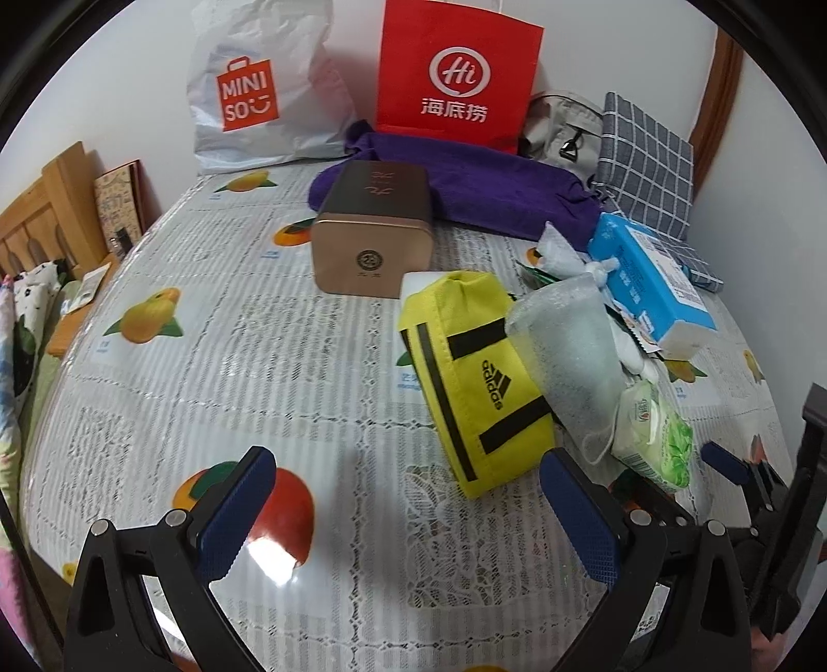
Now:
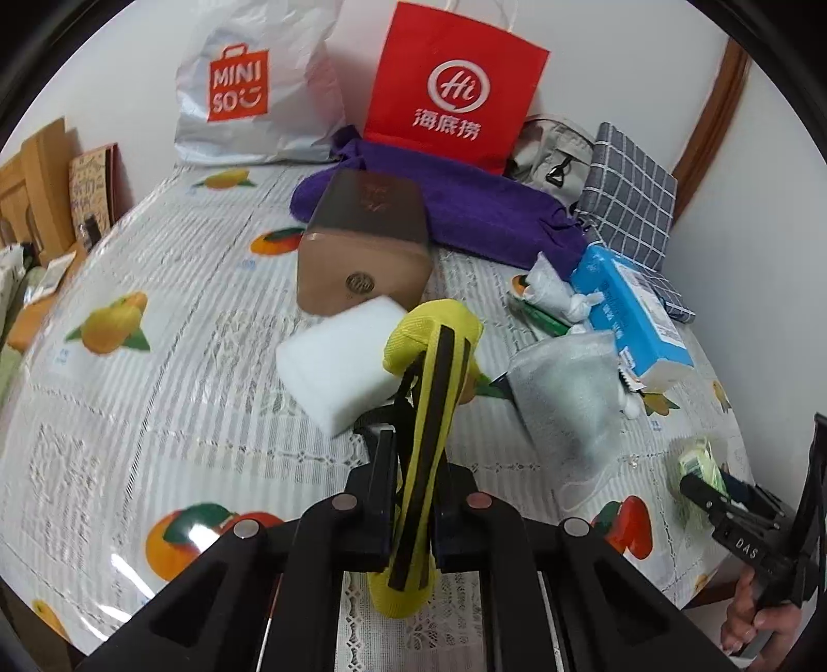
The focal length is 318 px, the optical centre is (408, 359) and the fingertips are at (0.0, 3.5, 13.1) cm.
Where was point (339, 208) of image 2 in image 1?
[347, 195]
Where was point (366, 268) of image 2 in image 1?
[373, 246]
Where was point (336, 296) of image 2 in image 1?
[349, 274]
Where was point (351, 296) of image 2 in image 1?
[363, 273]
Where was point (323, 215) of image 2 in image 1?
[331, 203]
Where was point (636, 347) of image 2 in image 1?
[654, 311]
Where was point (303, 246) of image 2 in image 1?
[314, 232]
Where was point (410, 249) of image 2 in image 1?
[412, 226]
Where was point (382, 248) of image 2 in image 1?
[386, 227]
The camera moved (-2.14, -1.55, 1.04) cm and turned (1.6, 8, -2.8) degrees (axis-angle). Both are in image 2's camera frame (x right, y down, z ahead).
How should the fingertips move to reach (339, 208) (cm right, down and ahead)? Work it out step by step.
In image 1: (347, 195)
Lens distortion: significant, but it mostly cancels in the depth
Without the rotation = (347, 195) rotated by (-1.6, -8, 2.8) degrees = (309, 197)
Parallax in x = 309 - 339 = -30 px
Pixels from centre = 309 - 408 = -99 px
Depth = (focal length × move right - pixels from centre × move ahead) / parallax = (318 × (-2.14) - (-99) × 1.04) / (-30) = (-680.52 - (-102.96)) / (-30) = -577.56 / (-30) = 19.3 cm
Right of the camera ≈ -4.6 cm
Down from the camera ≈ -10.2 cm
Offset = (right, down, depth) - fingertips = (-4.6, -10.2, 19.3) - (0.0, 3.5, 13.1) = (-4.6, -13.7, 6.2) cm
Between the fingers? no
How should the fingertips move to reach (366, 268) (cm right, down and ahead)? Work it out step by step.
In image 1: (373, 246)
Lens distortion: small
Without the rotation = (373, 246) rotated by (-1.6, -8, 2.8) degrees = (333, 251)
Parallax in x = 333 - 366 = -33 px
Pixels from centre = 333 - 408 = -75 px
Depth = (focal length × move right - pixels from centre × move ahead) / parallax = (318 × (-2.14) - (-75) × 1.04) / (-33) = (-680.52 - (-78)) / (-33) = -602.52 / (-33) = 18.3 cm
Right of the camera ≈ -2.5 cm
Down from the camera ≈ -5.4 cm
Offset = (right, down, depth) - fingertips = (-2.5, -5.4, 18.3) - (0.0, 3.5, 13.1) = (-2.5, -8.9, 5.2) cm
Between the fingers? no
